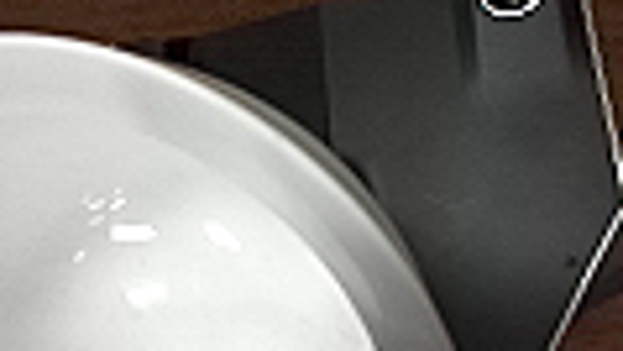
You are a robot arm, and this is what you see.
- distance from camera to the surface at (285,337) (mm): 151
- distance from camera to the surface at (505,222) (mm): 374
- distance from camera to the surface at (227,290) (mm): 151
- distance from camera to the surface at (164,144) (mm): 138
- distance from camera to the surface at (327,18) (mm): 459
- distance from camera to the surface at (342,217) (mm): 124
